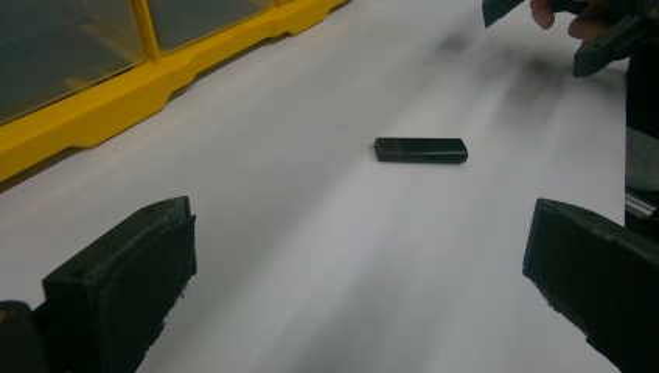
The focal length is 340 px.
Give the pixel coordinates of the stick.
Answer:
[420,148]

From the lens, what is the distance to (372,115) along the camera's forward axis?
25.0cm

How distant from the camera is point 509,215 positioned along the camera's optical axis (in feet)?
0.689

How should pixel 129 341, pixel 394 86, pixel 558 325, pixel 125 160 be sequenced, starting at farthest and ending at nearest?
pixel 394 86
pixel 125 160
pixel 558 325
pixel 129 341

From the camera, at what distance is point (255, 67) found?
0.264 meters

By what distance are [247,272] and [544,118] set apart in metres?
0.271

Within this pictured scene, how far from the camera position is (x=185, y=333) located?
141 mm

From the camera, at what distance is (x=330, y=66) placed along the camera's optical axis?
28.2cm

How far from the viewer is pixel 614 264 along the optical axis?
0.065 m

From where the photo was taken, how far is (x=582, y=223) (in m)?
0.071

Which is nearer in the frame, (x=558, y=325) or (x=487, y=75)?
(x=558, y=325)

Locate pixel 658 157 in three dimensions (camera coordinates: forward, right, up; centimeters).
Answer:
(134.4, 131.7, 11.7)

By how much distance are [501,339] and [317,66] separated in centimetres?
22.9

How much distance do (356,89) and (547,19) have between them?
182 millimetres

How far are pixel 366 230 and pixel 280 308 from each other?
0.204 ft

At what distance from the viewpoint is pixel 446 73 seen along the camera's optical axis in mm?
303

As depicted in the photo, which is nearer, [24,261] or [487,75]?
[24,261]

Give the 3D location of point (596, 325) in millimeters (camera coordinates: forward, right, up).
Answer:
(68, 55, -28)
